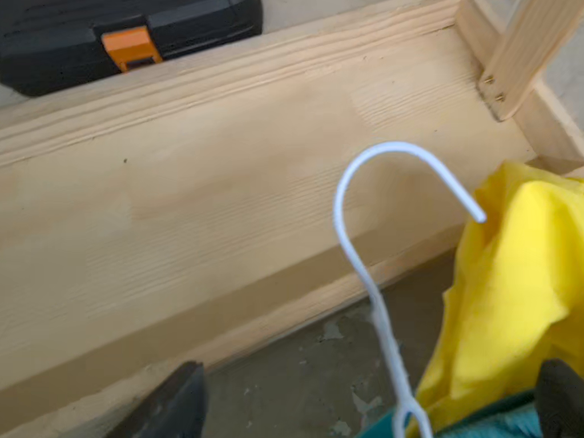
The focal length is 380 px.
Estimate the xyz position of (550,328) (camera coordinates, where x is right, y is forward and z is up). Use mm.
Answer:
(119, 163, -48)

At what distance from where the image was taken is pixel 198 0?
355 mm

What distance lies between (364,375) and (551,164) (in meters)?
0.240

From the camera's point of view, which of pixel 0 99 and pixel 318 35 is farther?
pixel 0 99

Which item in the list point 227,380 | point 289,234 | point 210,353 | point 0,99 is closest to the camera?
point 210,353

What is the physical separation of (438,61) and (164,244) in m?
0.311

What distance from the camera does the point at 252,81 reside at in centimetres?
38.1

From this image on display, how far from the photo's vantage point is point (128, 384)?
0.272m

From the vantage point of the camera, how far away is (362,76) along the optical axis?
38.0 centimetres

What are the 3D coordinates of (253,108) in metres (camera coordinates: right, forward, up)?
(-0.034, 0.383, 0.103)

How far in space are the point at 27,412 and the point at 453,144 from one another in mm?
377

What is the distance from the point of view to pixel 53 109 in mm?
356

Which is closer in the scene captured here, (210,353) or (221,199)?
(210,353)

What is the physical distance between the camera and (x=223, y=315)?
325 mm

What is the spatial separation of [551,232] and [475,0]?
284mm

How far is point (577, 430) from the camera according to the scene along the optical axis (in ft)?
0.240

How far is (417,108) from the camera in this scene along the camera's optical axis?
0.362 metres
